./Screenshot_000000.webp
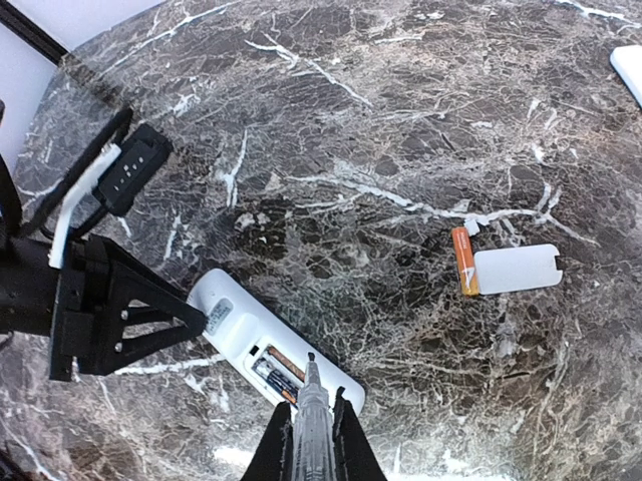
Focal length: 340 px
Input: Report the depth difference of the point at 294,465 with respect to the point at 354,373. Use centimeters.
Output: -14.2 cm.
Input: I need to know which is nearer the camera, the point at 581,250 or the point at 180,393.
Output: The point at 581,250.
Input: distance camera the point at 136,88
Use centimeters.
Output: 35.3 cm.
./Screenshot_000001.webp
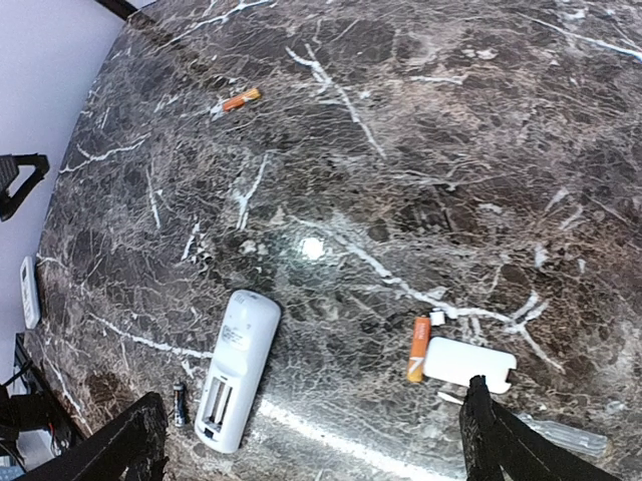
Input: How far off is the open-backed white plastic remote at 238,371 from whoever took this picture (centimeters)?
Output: 24.6 cm.
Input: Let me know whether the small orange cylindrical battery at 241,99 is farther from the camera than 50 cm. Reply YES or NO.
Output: NO.
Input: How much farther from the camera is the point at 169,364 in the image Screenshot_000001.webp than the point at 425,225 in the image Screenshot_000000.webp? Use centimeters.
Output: 8.9 cm.
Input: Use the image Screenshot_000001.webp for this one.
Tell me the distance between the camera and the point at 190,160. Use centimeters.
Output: 33.9 cm.
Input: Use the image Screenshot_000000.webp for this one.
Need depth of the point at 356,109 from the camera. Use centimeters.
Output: 25.4 cm.
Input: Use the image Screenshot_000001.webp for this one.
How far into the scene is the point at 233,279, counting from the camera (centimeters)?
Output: 28.7 cm.
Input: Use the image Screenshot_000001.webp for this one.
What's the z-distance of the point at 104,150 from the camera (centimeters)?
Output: 43.2 cm.
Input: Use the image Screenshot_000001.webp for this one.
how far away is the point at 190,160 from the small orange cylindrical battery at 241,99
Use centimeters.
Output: 8.4 cm.
